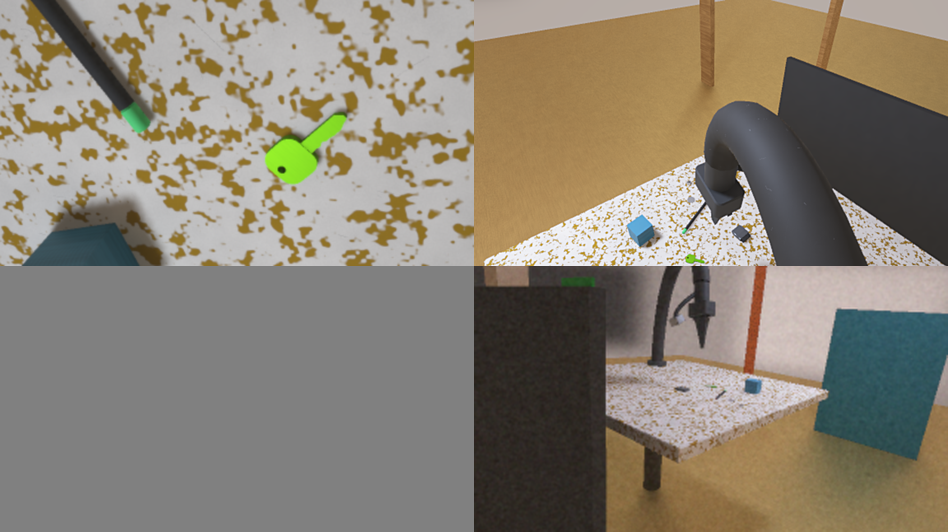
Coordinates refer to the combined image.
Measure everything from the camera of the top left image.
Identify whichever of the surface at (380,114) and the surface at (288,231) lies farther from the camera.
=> the surface at (288,231)
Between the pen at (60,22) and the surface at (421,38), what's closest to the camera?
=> the surface at (421,38)
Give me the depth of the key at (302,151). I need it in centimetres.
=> approx. 23.3cm
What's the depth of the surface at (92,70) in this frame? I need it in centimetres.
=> approx. 23.8cm
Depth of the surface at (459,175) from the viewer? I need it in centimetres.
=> approx. 22.1cm
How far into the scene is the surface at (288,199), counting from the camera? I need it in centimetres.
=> approx. 25.3cm
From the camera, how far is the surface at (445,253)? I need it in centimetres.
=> approx. 24.3cm
